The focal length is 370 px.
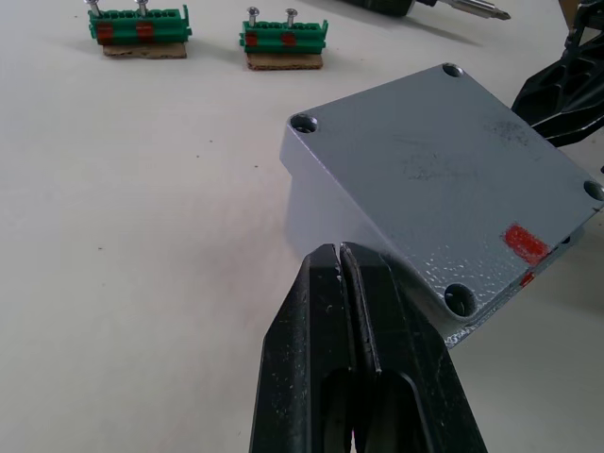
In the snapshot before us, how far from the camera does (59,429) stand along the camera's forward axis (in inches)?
4.13

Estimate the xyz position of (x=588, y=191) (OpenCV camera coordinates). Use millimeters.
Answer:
(87, -10, 111)

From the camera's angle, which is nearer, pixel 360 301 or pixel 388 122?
pixel 360 301

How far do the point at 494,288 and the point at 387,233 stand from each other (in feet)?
0.09

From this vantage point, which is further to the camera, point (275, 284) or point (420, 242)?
point (275, 284)

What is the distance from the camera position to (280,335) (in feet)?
0.22

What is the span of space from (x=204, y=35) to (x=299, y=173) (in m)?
0.15

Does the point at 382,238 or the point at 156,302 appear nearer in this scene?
the point at 382,238

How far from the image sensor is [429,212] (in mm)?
96

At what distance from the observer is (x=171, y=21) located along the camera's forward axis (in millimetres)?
191

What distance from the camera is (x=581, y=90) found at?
0.462 ft

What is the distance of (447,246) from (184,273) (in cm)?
9.2

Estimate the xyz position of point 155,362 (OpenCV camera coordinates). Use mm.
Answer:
(-47, 45, 119)

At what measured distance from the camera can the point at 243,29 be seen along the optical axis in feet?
0.65

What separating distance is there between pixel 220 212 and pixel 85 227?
0.05 m

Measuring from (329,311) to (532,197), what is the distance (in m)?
0.07

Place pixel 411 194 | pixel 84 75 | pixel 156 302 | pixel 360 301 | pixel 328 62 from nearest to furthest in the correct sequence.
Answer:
1. pixel 360 301
2. pixel 411 194
3. pixel 156 302
4. pixel 84 75
5. pixel 328 62

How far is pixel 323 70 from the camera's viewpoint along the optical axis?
0.709ft

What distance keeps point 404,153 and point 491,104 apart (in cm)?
4.5

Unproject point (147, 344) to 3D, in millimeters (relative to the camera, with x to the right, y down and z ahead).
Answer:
(-51, 40, 121)

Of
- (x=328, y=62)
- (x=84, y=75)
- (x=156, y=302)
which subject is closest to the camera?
(x=156, y=302)

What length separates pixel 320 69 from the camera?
216 mm

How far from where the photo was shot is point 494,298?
86 mm
